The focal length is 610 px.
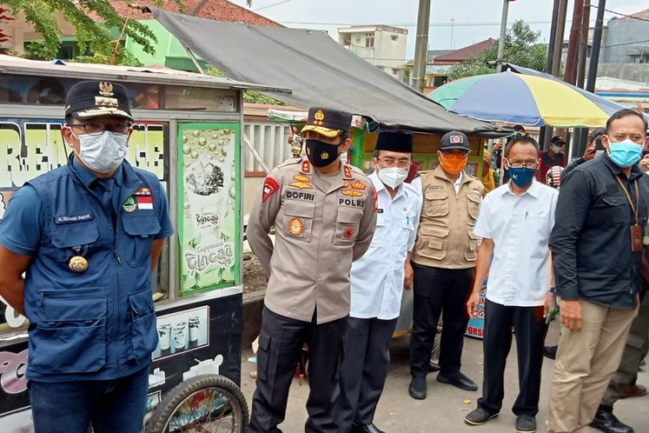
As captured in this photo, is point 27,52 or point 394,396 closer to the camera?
point 394,396

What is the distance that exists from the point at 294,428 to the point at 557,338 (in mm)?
3237

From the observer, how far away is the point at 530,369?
13.1 ft

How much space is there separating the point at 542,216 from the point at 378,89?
8.66 ft

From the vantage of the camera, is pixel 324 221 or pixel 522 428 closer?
pixel 324 221

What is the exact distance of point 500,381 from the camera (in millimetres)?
4112

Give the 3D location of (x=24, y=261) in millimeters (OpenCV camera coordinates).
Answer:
(-1045, 156, 2132)

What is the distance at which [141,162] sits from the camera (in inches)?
122

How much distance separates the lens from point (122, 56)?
609 cm

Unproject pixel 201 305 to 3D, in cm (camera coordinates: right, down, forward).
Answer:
(-69, 50, 346)

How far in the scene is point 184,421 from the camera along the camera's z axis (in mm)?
3305

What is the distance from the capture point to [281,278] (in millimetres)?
3037

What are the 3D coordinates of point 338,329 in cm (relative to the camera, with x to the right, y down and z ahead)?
(7, 57, 312)

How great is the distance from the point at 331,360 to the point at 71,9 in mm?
4557

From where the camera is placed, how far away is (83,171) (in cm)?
222

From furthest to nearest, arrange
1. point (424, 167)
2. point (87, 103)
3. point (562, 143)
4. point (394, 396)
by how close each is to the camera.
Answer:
1. point (562, 143)
2. point (424, 167)
3. point (394, 396)
4. point (87, 103)

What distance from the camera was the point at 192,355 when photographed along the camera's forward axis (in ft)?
11.2

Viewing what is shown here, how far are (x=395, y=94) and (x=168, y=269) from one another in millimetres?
3624

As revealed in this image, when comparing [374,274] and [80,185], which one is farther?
[374,274]

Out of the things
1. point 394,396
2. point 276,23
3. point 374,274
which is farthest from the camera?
point 276,23

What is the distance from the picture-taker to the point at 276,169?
3.13 m

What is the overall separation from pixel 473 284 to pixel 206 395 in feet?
6.89

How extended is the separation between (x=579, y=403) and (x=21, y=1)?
520cm
